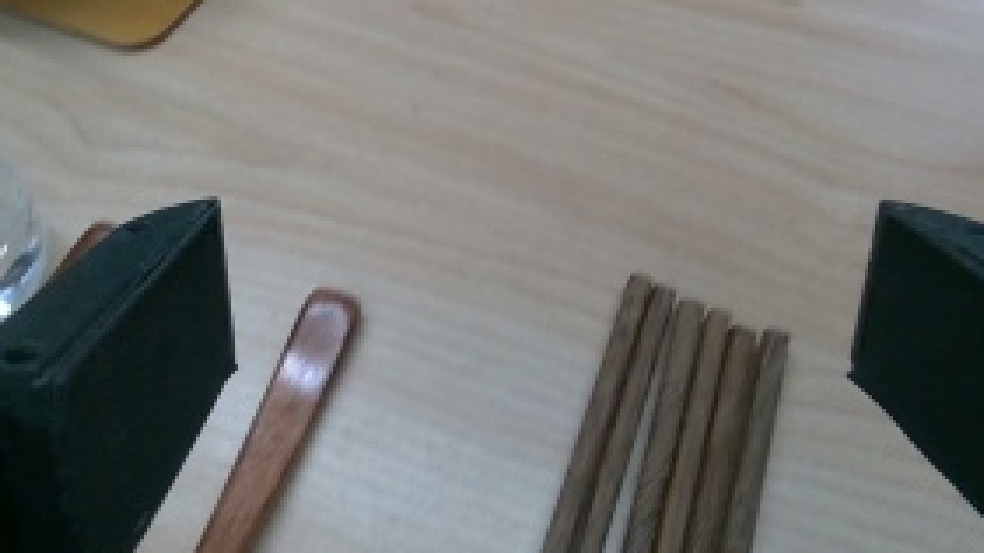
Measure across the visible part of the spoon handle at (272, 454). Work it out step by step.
Actual size: about 1.5 cm
Edge pixels: (242, 441), (296, 465)
Size in the image = sqrt((296 - 242)^2 + (465 - 441)^2) = 59 px
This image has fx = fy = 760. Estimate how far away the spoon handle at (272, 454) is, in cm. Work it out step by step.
Distance from the camera = focal length * actual size / size in the image = 760 * 1.5 / 59 = 19.3 cm
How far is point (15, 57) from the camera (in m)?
0.279
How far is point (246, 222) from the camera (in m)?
0.235
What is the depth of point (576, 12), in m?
0.296
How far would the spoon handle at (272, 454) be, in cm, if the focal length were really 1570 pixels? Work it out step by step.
Distance from the camera = focal length * actual size / size in the image = 1570 * 1.5 / 59 = 39.9 cm
